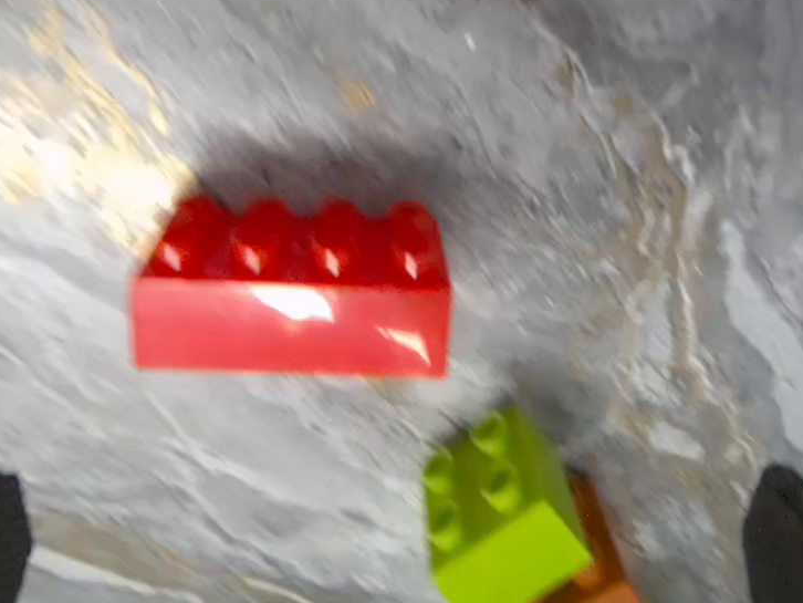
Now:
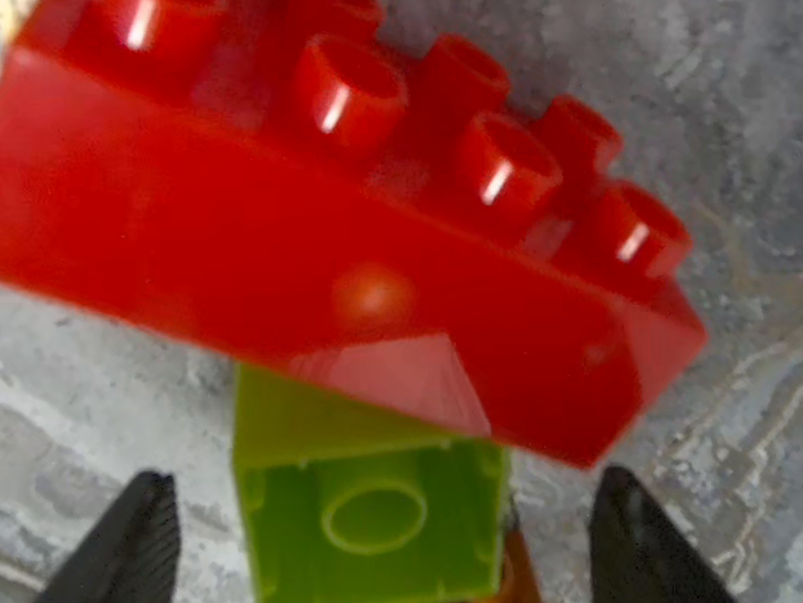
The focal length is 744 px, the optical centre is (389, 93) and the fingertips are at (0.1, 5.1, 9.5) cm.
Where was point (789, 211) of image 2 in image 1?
[582, 204]
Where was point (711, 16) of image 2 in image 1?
[460, 133]
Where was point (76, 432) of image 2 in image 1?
[261, 478]
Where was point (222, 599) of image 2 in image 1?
[394, 576]
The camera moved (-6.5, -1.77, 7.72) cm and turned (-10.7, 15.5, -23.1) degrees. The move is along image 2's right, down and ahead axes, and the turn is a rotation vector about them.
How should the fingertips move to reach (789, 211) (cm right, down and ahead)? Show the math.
In image 1: (582, 204)
Lens distortion: small
With the camera's turn undone = (582, 204) rotated by (10.7, -15.5, 23.1) degrees = (351, 91)
Shift in x = 351 - 789 = -438 px
Pixels from centre = 351 - 389 = -38 px
Depth = (focal length * move right - pixels from centre * move ahead) / shift = (744 * (-6.5) - (-38) * 7.72) / (-438) = (-4836 - (-293.36)) / (-438) = -4542.64 / (-438) = 10.4 cm
Right of the camera = (x - centre x) * depth / focal length = (789 - 389) * 10.4 / 744 = 5.6 cm
Down from the camera = (y - centre y) * depth / focal length = (211 - 93) * 10.4 / 744 = 1.6 cm
From the fingertips = (right, down, depth) - fingertips = (5.6, 1.6, 10.4) - (0.1, 5.1, 9.5) = (5.5, -3.5, 0.9) cm
Between the fingers? no
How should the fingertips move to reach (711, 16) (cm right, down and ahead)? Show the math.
In image 1: (460, 133)
Lens distortion: small
With the camera's turn undone = (460, 133) rotated by (10.7, -15.5, 23.1) degrees = (268, -20)
Shift in x = 268 - 711 = -443 px
Pixels from centre = 268 - 389 = -121 px
Depth = (focal length * move right - pixels from centre * move ahead) / shift = (744 * (-6.5) - (-121) * 7.72) / (-443) = (-4836 - (-934.12)) / (-443) = -3901.88 / (-443) = 8.8 cm
Right of the camera = (x - centre x) * depth / focal length = (711 - 389) * 8.8 / 744 = 3.8 cm
Down from the camera = (y - centre y) * depth / focal length = (16 - 93) * 8.8 / 744 = -0.9 cm
From the fingertips = (right, down, depth) - fingertips = (3.8, -0.9, 8.8) - (0.1, 5.1, 9.5) = (3.7, -6.0, -0.7) cm
Between the fingers? no
